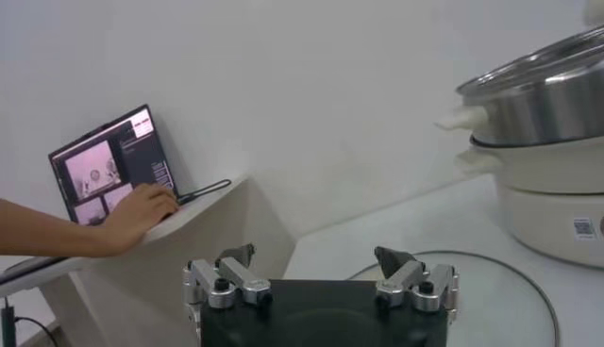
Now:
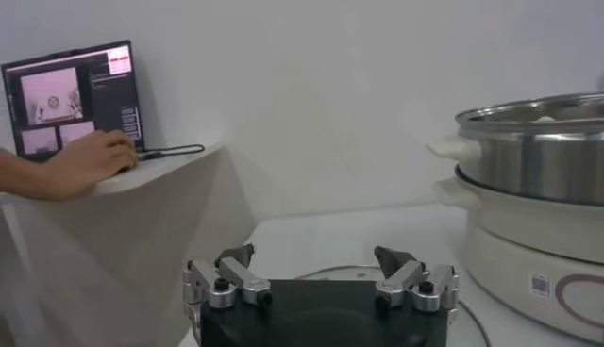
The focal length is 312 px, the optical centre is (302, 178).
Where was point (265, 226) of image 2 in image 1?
[305, 242]
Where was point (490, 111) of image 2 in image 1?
[491, 76]
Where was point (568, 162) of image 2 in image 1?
[574, 99]
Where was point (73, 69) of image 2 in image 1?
[105, 142]
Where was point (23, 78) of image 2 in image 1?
[67, 161]
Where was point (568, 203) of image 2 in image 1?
[587, 138]
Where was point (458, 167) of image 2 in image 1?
[472, 137]
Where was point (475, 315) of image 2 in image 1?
[529, 275]
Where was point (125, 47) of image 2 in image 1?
[145, 111]
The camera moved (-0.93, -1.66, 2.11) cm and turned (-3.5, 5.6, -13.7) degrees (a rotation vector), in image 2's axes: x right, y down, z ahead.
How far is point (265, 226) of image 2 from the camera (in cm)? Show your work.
Same point in image 1: (305, 242)
Lens distortion: small
With the camera's turn undone = (305, 242) rotated by (3.5, -5.6, 13.7) degrees = (262, 218)
Disparity in y = 218 − 226 = -8 px, too small to triangulate
Depth by eye ≈ 72.2 cm
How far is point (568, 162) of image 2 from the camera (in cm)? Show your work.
Same point in image 1: (574, 99)
Lens distortion: small
With the camera's turn undone = (574, 99) rotated by (3.5, -5.6, 13.7) degrees = (539, 145)
Disparity in x = 539 − 568 = -29 px
Pixels from centre = 539 − 302 = 237 px
Depth = (focal length × move right − pixels from centre × move ahead) / disparity = (312 × (-0.93) − 237 × 2.11) / (-29) = (-290.16 − 500.07) / (-29) = -790.23 / (-29) = 27.2 cm
